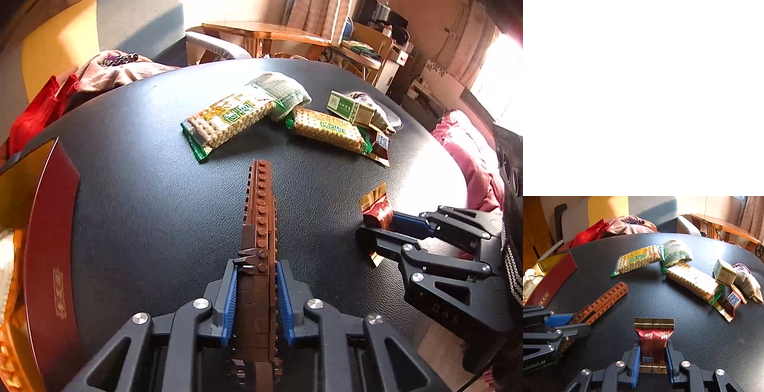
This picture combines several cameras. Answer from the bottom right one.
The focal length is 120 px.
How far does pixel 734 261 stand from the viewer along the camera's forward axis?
25.8cm

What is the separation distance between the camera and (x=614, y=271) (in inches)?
9.13

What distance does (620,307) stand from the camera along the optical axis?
0.173 metres

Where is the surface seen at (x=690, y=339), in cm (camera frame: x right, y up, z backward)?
(5.8, -5.6, -12.6)

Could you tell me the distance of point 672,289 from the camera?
0.613 ft

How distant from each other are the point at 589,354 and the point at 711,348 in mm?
158

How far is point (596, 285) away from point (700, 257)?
255 mm

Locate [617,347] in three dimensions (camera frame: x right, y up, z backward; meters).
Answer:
(-0.034, -0.065, -0.130)

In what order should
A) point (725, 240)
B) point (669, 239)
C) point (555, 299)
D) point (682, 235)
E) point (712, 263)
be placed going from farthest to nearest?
point (725, 240) > point (682, 235) > point (669, 239) > point (712, 263) > point (555, 299)

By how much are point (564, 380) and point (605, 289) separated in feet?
0.555

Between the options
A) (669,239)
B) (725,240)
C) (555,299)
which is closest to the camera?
(555,299)

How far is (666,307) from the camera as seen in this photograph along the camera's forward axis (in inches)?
6.45

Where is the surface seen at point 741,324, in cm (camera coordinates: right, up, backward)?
(15.2, -4.2, -12.6)

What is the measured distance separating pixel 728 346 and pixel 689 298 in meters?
0.096

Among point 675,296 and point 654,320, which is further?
point 675,296

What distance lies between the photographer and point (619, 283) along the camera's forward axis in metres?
0.182

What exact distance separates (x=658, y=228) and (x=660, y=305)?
86.4cm

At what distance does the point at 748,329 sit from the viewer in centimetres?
11.7

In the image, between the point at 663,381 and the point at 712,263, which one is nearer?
the point at 663,381

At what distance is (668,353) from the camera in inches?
3.37

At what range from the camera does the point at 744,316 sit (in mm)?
135
